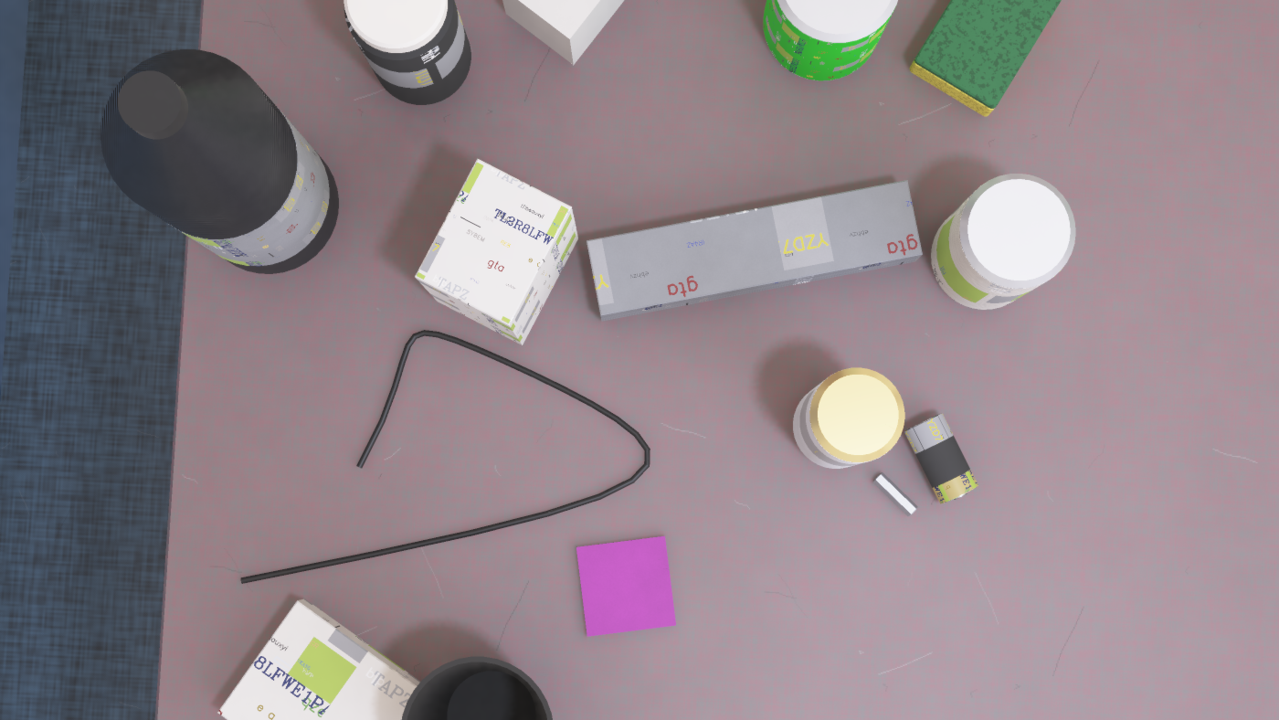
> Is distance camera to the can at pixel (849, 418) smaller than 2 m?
Yes.
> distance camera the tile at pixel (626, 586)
Approximately 1.25 m.
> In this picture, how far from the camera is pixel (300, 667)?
Approximately 1.22 m.
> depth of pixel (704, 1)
Approximately 1.28 m.
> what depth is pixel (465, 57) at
Approximately 1.24 m.
